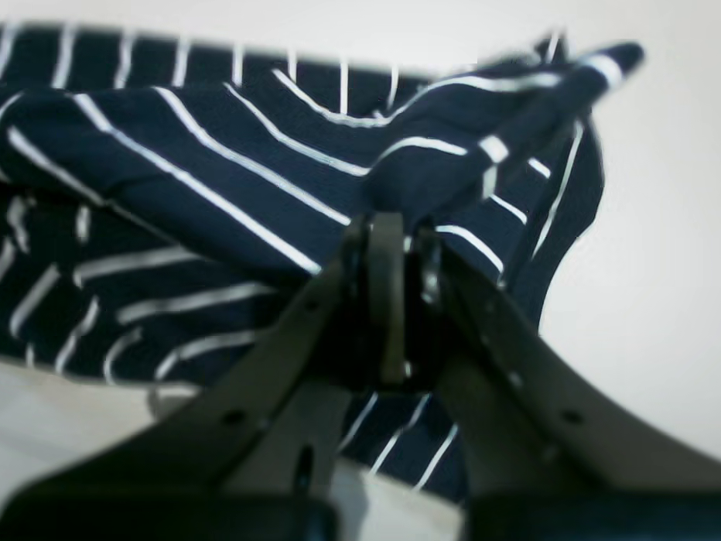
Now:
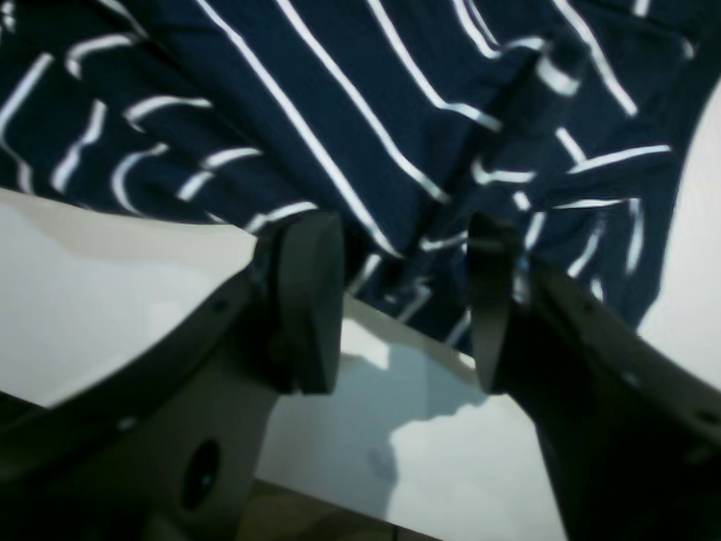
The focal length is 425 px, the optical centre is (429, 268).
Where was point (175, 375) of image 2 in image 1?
on the gripper
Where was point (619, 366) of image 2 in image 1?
on the gripper
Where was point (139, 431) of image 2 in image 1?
on the gripper
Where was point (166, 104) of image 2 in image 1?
[155, 309]
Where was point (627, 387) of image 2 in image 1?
on the gripper
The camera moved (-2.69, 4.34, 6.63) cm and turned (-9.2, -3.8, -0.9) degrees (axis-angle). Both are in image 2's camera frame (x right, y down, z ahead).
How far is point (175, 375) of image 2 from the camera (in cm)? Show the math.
Same point in image 1: it moves with the camera, so can't triangulate
Depth ≈ 6.1 cm
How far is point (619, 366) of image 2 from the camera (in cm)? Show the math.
Same point in image 1: it moves with the camera, so can't triangulate
Depth ≈ 6.2 cm
